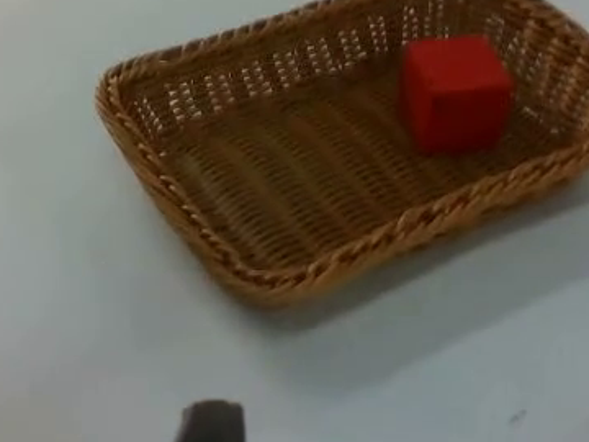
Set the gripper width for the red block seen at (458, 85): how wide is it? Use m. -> Something like 0.065 m.
